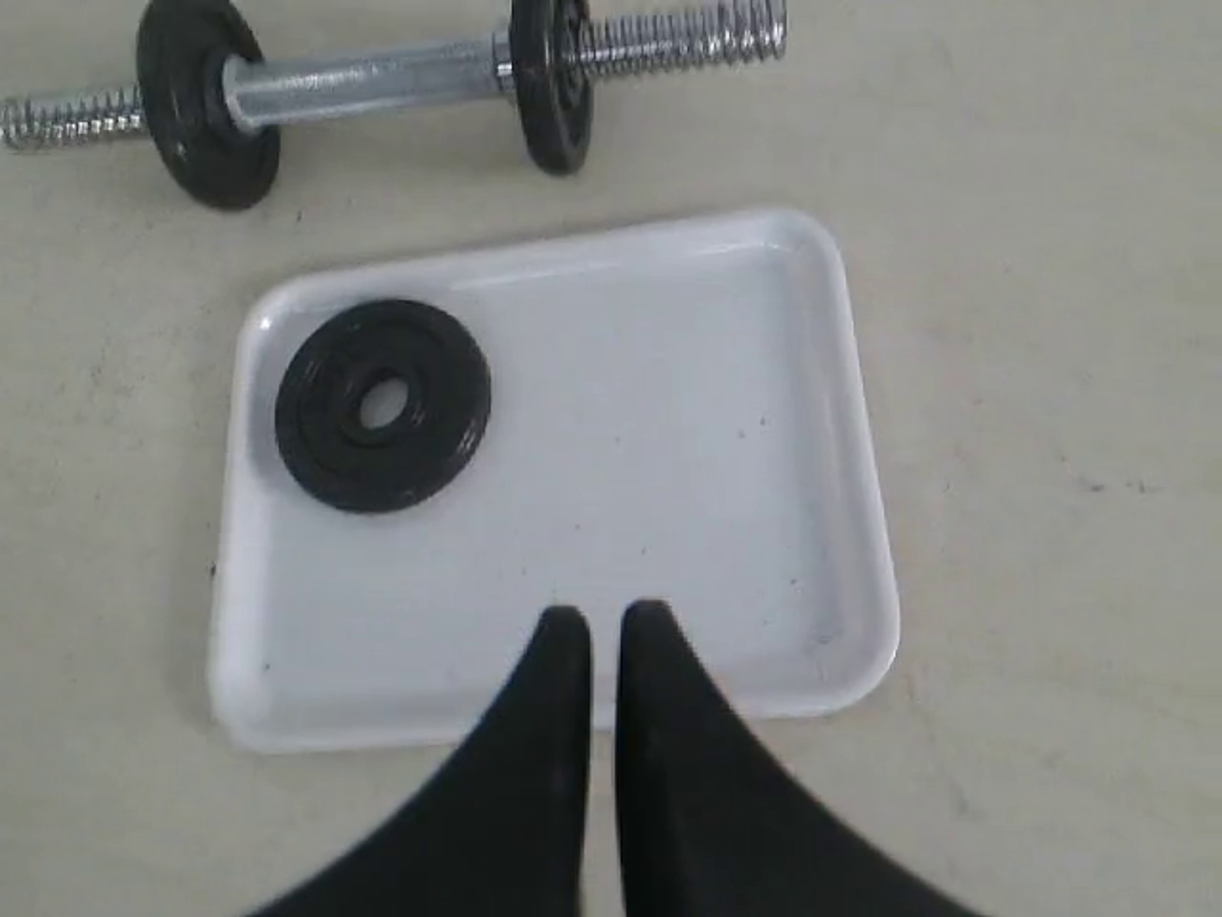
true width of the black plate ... 93 millimeters
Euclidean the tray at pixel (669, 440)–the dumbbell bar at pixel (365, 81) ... 203 millimeters
